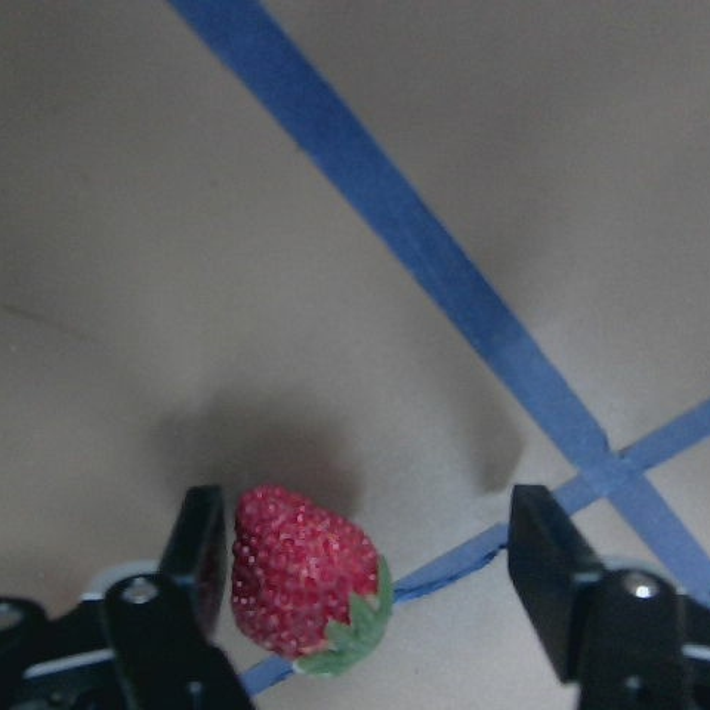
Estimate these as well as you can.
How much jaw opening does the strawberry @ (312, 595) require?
~3.4 cm

